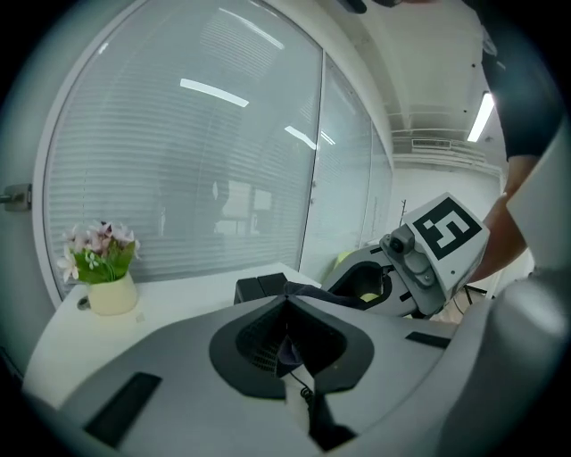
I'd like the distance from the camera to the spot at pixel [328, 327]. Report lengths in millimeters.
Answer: About 58 millimeters.
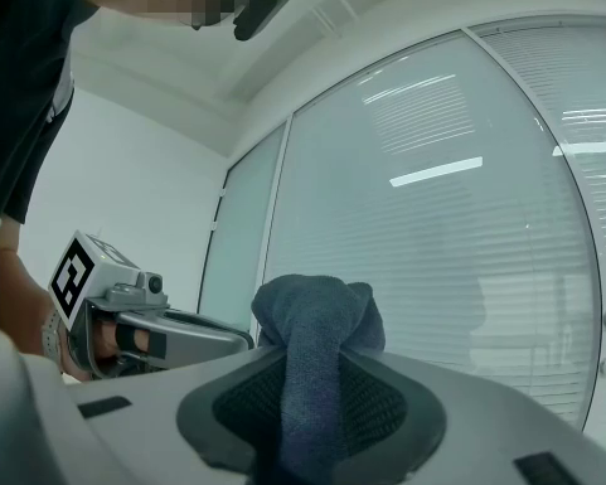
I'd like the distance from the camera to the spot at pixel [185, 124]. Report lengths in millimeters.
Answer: About 1547 millimeters.
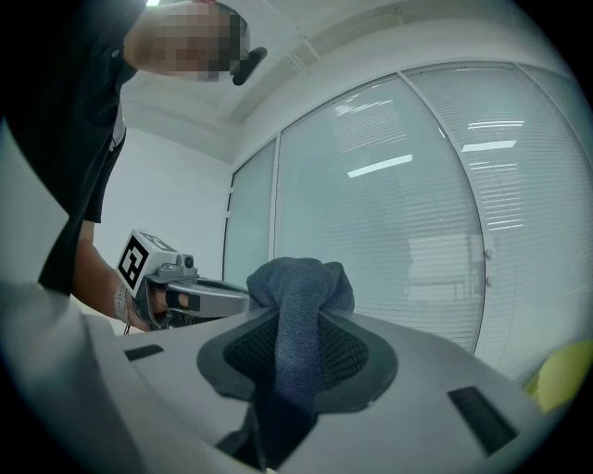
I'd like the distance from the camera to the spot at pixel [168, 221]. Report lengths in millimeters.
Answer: About 1138 millimeters.
